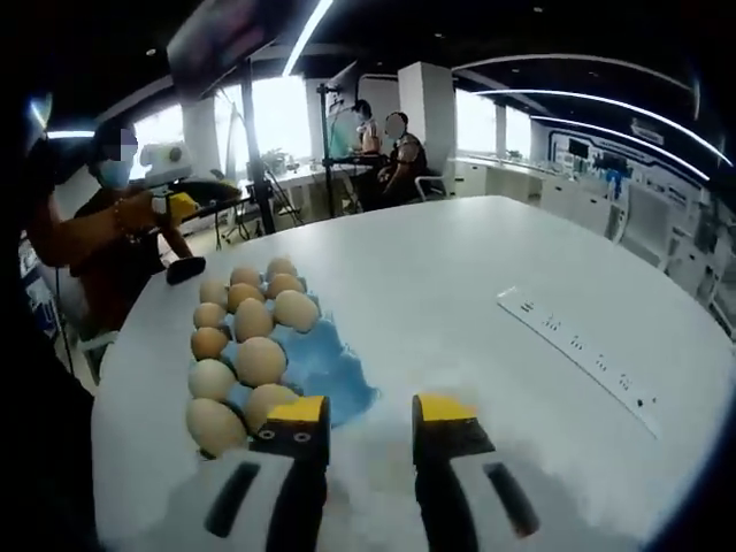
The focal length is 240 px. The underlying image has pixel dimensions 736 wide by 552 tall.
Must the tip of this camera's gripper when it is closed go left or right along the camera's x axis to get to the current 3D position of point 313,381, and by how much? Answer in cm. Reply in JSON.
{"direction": "left", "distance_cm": 5.4}

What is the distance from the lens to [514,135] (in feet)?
15.465

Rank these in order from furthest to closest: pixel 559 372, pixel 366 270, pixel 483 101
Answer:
pixel 483 101, pixel 366 270, pixel 559 372

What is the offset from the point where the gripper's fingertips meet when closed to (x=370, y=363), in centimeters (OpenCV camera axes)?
(-1.2, 1.8, 8.2)

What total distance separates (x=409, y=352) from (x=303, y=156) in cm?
428.2

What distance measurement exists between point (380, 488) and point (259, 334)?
0.498 feet

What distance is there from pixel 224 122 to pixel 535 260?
458.3 cm

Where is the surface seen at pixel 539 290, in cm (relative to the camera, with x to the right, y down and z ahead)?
(24.0, 1.0, 28.5)

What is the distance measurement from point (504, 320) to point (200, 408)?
0.972 ft

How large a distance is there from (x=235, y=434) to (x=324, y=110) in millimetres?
1846

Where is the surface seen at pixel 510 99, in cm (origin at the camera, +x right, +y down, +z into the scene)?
(356.4, -473.5, 408.0)

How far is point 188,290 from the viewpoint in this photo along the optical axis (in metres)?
0.347

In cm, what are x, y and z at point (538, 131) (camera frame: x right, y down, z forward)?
(480.3, -435.8, 465.6)

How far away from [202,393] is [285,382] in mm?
66

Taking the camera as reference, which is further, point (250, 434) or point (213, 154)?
point (213, 154)

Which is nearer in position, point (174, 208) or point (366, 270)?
point (174, 208)

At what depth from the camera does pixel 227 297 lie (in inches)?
10.20

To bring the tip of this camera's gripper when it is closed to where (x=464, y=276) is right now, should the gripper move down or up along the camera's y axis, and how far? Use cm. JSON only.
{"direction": "up", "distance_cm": 6.5}

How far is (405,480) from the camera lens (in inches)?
3.85

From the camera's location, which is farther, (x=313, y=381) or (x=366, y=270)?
(x=366, y=270)

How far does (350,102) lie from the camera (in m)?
1.262

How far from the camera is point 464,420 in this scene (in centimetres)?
7.9

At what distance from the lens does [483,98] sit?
4.141 meters

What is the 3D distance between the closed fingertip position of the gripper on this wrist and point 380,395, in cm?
3.0

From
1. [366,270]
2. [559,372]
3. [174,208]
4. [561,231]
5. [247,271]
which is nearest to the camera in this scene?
[559,372]

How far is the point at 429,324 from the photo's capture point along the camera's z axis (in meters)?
0.250

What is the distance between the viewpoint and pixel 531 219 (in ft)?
1.881
